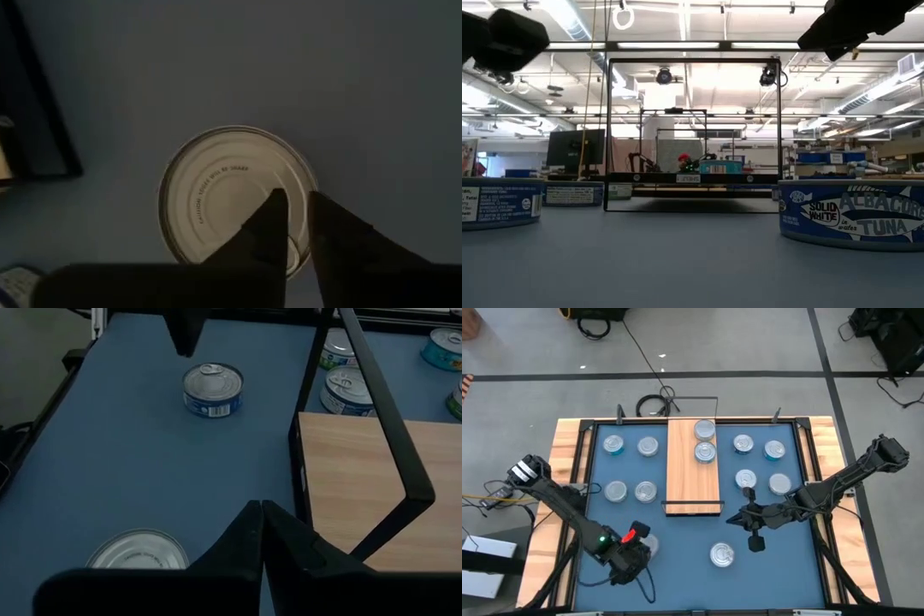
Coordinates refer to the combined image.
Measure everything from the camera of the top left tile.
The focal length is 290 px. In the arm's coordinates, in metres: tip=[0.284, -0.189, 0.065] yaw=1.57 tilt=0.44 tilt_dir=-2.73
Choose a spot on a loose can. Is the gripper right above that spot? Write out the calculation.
Loose can: at (236, 194)
Going straight down, the gripper lands at: (312, 194)
Gap right in the image ≈ -0.036 m
Gap up in the image ≈ 0.002 m
Image right, in the arm's axes = (cos(yaw), sin(yaw)) = (cos(1.57), sin(1.57)) = (0.001, 1.000)
Image up, in the arm's axes = (-sin(yaw), cos(yaw)) = (-1.000, 0.001)
Move = gap right × image right + gap up × image up = -0.036 × (0.001, 1.000) + 0.002 × (-1.000, 0.001) = (-0.002, -0.036) m
New position = tip + move = (0.284, -0.189) + (-0.002, -0.036) = (0.282, -0.225) m
Length of the move = √((-0.002)² + (-0.036)²) = 0.036 m
Lined up (within 0.02 m)? 0.036 ≥ 0.02, so no
